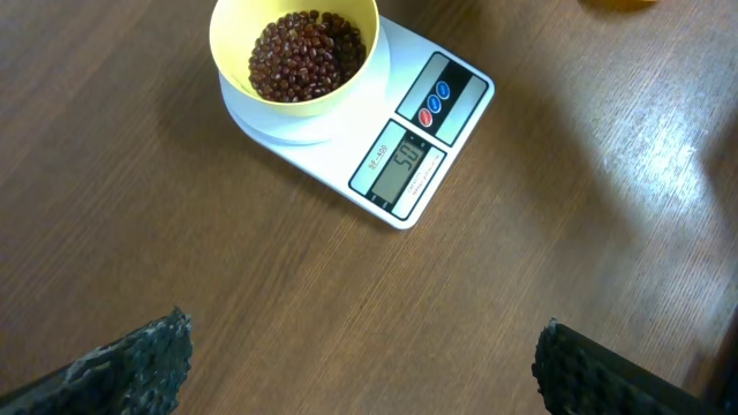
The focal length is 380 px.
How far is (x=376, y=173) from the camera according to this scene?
302 mm

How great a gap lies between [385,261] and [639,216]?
0.212 meters

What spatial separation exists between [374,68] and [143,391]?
27.7 cm

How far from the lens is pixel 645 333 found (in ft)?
0.942

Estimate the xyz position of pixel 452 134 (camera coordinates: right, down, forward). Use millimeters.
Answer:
(69, -62, 310)

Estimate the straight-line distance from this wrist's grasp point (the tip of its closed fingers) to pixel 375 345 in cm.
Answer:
21.3

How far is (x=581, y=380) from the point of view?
0.081m

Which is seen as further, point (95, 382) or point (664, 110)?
point (664, 110)

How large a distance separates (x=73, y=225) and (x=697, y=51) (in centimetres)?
57.8

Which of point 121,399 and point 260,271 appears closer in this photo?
point 121,399

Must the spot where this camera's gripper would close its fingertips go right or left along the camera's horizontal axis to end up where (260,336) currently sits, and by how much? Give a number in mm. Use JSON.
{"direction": "left", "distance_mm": 87}

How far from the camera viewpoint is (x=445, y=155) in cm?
30.8

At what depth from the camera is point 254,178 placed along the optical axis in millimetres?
328

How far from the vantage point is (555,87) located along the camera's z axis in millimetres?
332

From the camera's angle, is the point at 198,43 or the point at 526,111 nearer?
the point at 526,111

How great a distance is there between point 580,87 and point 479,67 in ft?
0.299

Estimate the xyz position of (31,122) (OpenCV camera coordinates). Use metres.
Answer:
(-0.320, -0.081, 0.351)

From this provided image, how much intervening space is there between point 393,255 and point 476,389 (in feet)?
0.393

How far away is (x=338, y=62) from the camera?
29.0 centimetres

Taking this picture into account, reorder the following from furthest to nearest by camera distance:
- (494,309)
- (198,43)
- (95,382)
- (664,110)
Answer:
1. (198,43)
2. (664,110)
3. (494,309)
4. (95,382)

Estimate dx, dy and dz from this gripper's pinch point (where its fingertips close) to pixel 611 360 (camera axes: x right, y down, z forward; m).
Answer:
(0.049, -0.004, -0.022)

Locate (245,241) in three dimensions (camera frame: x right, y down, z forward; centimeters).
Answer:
(-10.6, 2.8, 31.7)

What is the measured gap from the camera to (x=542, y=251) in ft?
0.995

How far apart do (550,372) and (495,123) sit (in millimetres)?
268

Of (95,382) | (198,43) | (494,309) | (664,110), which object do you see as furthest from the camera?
(198,43)

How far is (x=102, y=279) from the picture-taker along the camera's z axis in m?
0.316

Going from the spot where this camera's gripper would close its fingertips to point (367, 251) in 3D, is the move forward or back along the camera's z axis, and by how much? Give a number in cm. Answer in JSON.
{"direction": "forward", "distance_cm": 21.5}
